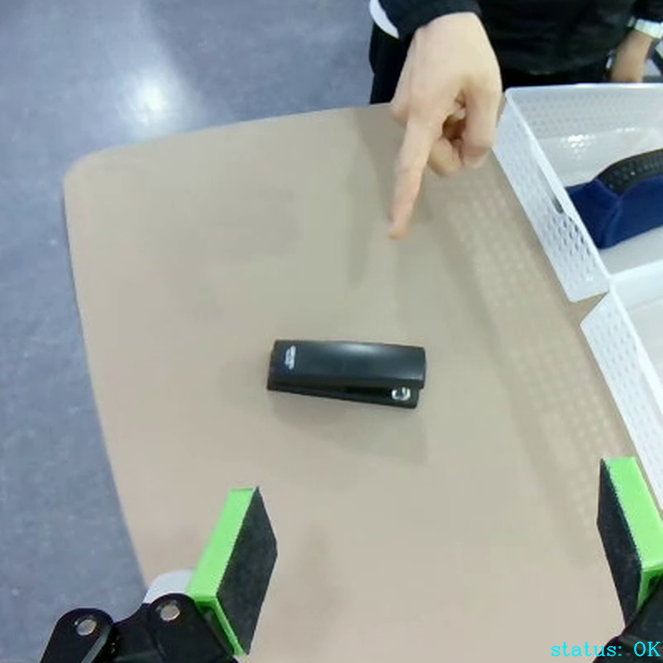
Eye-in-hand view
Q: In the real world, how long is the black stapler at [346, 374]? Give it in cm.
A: I'd guess 11.3 cm.
